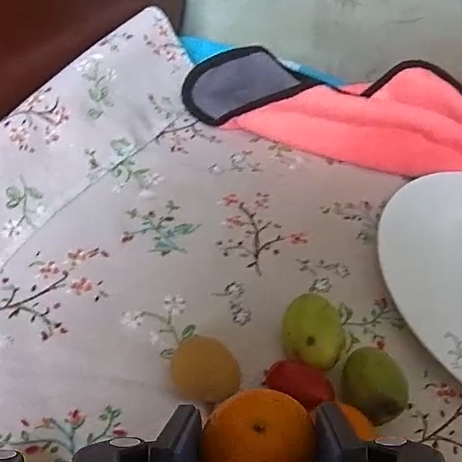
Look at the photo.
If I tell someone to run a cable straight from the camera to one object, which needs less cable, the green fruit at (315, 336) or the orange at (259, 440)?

The orange.

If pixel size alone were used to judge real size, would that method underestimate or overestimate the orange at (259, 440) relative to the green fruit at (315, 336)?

Overestimate.

